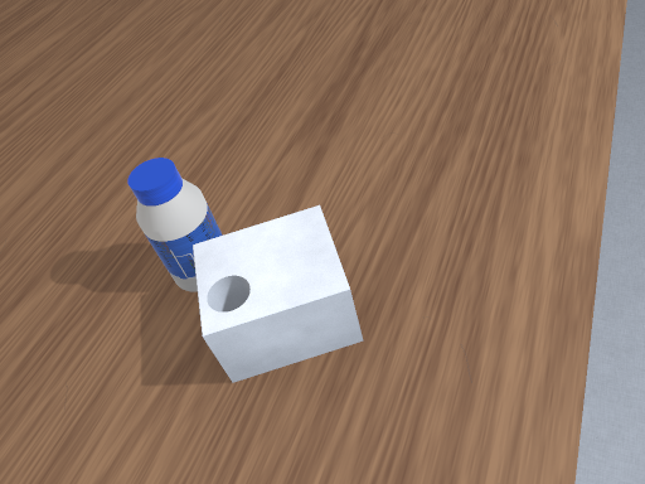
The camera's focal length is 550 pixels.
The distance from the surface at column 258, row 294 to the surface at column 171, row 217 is 8.0 cm.
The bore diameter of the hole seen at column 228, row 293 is 2.5 cm.
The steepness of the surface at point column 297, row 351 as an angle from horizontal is 90°.
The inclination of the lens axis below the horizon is 47°.
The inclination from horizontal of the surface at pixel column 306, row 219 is 0°.
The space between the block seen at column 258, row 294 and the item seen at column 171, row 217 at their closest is 1.0 cm.
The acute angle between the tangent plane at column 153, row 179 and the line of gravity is 90°.
